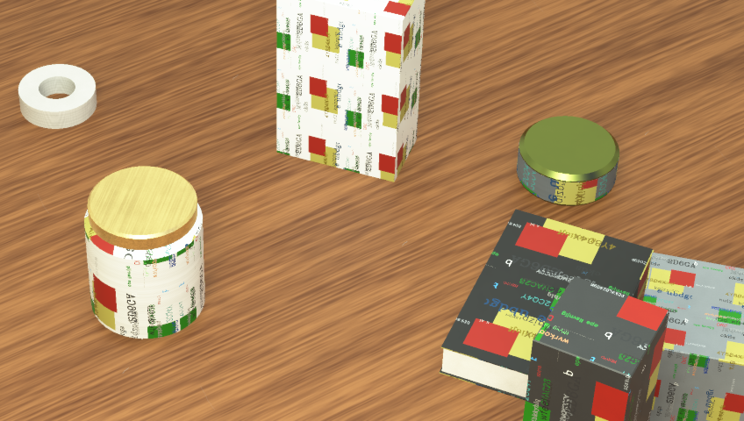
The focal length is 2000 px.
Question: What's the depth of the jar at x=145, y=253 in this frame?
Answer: 1.49 m

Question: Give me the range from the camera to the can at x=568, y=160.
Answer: 1.67 m

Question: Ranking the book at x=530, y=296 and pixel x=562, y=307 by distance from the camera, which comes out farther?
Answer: The book at x=530, y=296

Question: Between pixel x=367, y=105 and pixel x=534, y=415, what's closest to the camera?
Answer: Pixel x=534, y=415

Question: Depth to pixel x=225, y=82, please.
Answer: 1.79 m

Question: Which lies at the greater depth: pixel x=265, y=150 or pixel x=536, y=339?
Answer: Pixel x=265, y=150

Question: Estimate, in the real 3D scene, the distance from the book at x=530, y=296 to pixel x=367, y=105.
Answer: 0.22 m

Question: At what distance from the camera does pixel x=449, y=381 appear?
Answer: 1.53 m

